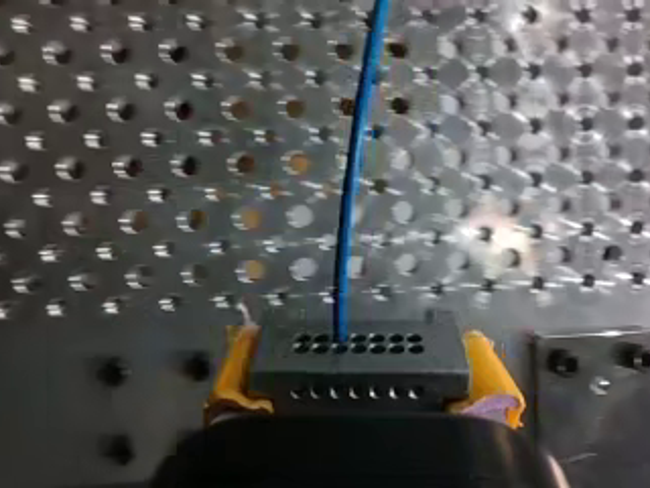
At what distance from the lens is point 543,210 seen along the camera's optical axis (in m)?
0.232

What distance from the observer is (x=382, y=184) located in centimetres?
22.8

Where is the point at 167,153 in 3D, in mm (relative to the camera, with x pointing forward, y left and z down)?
(224, 57, -33)

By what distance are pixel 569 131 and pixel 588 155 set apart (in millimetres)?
12

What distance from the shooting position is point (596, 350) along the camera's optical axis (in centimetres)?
23.2

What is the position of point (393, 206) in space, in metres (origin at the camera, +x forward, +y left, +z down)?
(0.229, -0.026, -0.014)

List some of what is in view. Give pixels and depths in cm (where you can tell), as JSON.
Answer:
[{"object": "blue cable", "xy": [354, 173]}, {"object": "square metal plate", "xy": [596, 391], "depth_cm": 23.2}, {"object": "dark multi-hole connector", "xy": [358, 346]}]

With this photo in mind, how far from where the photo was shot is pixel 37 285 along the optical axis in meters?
0.226

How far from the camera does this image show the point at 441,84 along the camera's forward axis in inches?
8.93

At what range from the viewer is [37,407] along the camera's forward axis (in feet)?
0.752

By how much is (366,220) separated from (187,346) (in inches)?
3.22

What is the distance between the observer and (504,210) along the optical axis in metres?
0.231

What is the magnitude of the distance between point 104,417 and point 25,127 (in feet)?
0.356

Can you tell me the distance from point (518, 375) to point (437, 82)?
117 millimetres

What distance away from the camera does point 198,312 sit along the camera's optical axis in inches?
9.01
